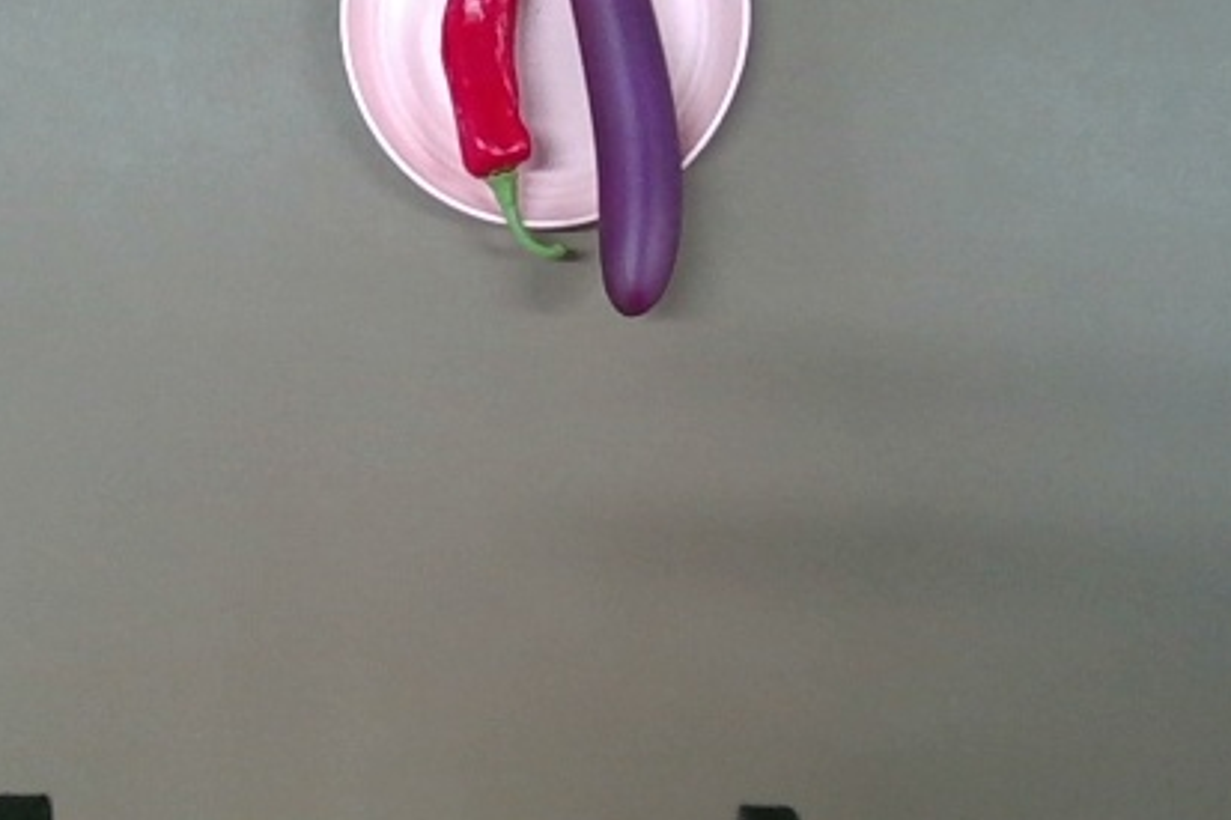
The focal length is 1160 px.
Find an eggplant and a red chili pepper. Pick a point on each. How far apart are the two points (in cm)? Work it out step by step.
Eggplant: pixel (621, 49), depth ≈ 52.8 cm
Red chili pepper: pixel (481, 4), depth ≈ 54.9 cm
Gap in the image plane ≈ 7.0 cm
Depth gap = 54.9 - 52.8 = 2.1 cm
Distance = √(gap in the image plane² + depth gap²) = √(7.0² + 2.1²) = 7.3 cm
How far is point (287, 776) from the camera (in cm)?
67.3
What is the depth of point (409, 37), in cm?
58.4
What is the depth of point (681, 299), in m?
0.609
